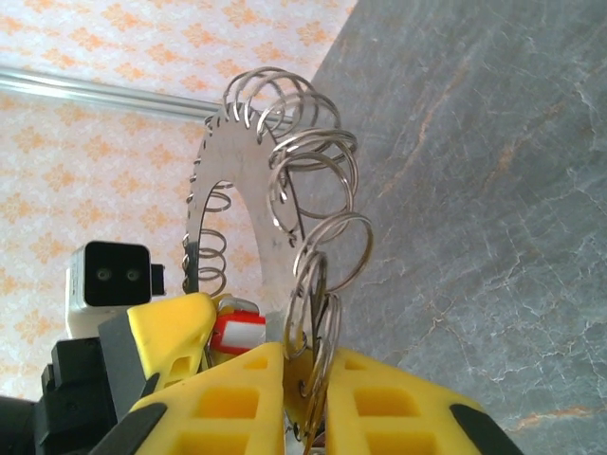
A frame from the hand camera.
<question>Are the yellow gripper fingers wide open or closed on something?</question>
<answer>Closed on something</answer>
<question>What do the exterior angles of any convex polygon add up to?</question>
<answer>Taking one at each vertex, they always add up to 360 degrees.</answer>
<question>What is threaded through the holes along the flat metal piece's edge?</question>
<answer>Metal wire rings or coils</answer>
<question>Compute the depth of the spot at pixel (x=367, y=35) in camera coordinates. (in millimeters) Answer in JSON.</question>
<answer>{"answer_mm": 508}</answer>
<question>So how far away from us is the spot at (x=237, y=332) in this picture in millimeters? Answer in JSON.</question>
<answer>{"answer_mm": 170}</answer>
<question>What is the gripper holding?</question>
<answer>A curved flat metal piece with wire rings</answer>
